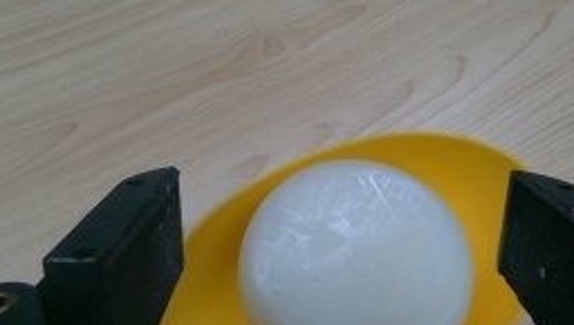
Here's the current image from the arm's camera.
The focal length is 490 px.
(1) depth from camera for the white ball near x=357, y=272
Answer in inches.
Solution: About 4.9 inches from the camera.
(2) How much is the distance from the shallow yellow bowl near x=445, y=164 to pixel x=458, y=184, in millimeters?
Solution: roughly 8 millimeters
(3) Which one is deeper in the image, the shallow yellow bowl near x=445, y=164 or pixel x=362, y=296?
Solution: The shallow yellow bowl near x=445, y=164 is farther.
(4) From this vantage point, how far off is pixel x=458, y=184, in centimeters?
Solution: Pixel x=458, y=184 sits about 16.2 centimeters away.
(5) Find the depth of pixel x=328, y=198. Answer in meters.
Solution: Estimated at 0.137 meters.
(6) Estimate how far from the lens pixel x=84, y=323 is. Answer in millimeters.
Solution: Roughly 68 millimeters.
